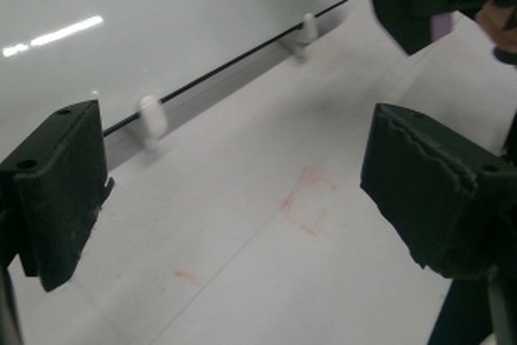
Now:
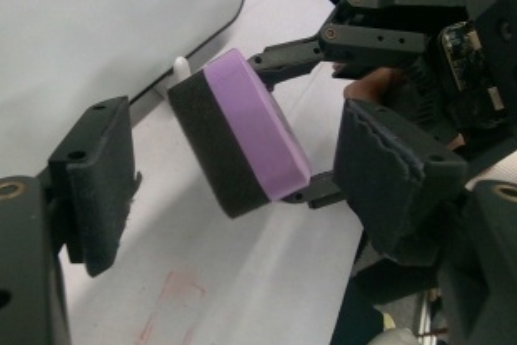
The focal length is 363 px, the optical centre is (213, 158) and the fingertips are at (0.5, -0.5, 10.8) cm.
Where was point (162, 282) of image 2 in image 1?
[299, 172]
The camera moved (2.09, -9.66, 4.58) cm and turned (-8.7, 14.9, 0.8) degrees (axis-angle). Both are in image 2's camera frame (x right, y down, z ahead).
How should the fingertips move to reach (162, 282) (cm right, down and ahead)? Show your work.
Match in image 1: (299, 172)
Lens distortion: small
Without the rotation = (299, 172) rotated by (8.7, -14.9, -0.8) degrees = (203, 116)
Disparity in y = 116 − 282 = -166 px
Pixels from centre = 116 − 158 = -42 px
Depth = (focal length × move down − pixels from centre × move ahead) / disparity = (363 × (-9.66) − (-42) × 4.58) / (-166) = (-3506.58 − (-192.36)) / (-166) = -3314.22 / (-166) = 20.0 cm
Right of the camera = (x − centre x) × depth / focal length = (162 − 213) × 20.0 / 363 = -2.8 cm
Down from the camera = (y − centre y) × depth / focal length = (282 − 158) × 20.0 / 363 = 6.8 cm
Offset = (right, down, depth) − fingertips = (-2.8, 6.8, 20.0) − (0.5, -0.5, 10.8) = (-3.3, 7.3, 9.2) cm
Would the fingertips close on that exact spot? no
